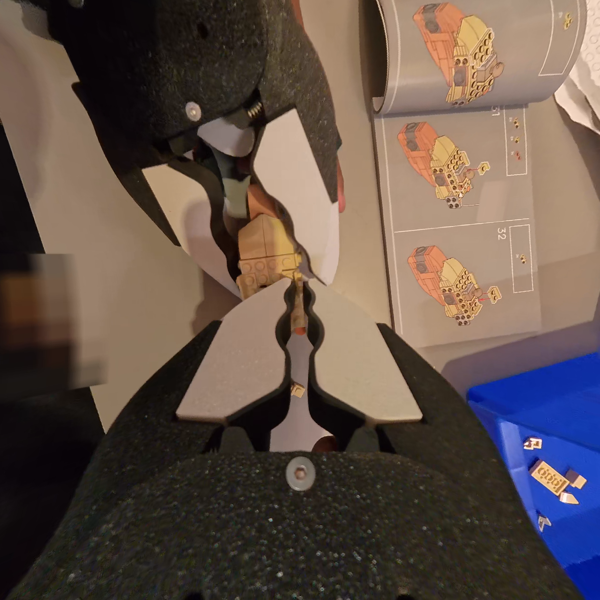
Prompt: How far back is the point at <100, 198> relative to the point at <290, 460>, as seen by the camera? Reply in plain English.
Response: 13.2 centimetres more distance.

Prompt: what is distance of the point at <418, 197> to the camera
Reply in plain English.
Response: That's 19.8 centimetres.

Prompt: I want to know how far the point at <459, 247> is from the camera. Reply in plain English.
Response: 20.3 centimetres or so.

